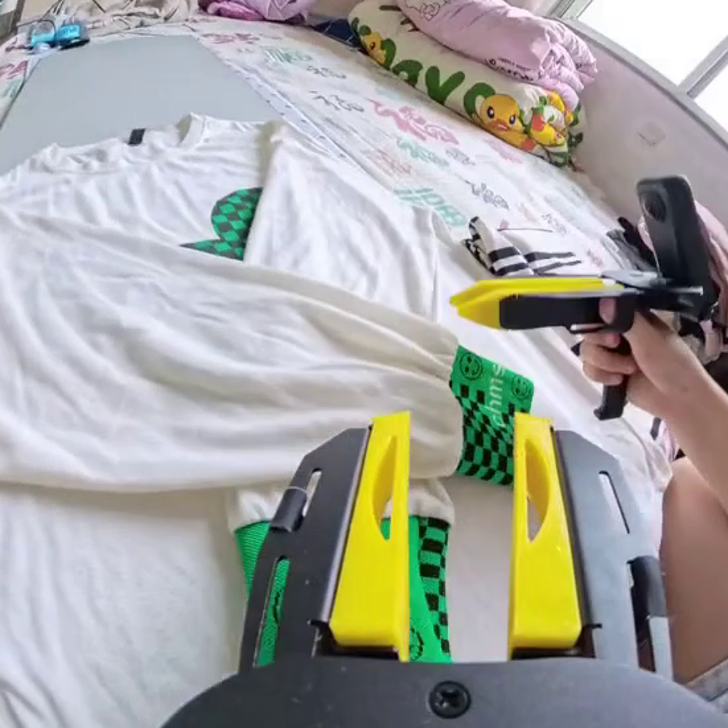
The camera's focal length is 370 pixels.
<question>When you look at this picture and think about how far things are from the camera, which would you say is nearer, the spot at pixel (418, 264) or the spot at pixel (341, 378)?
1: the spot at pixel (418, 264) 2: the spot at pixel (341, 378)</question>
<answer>2</answer>
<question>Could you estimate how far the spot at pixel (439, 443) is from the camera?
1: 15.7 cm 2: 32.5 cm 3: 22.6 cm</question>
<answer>3</answer>
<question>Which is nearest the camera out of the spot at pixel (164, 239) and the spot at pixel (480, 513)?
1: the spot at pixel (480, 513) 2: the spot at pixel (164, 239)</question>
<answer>1</answer>
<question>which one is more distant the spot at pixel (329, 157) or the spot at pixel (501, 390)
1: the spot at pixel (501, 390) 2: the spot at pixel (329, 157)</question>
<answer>2</answer>
